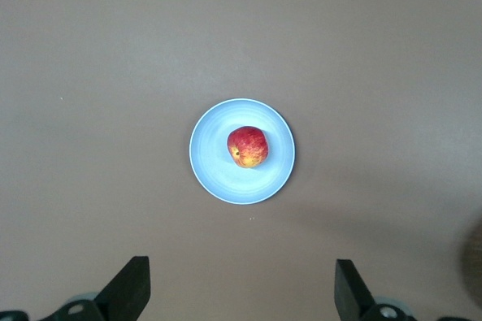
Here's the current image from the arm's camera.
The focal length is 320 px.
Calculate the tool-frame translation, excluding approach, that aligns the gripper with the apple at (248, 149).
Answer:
Left: 1.5 cm / up: 4.6 cm.
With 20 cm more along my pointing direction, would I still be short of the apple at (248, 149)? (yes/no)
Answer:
Yes.
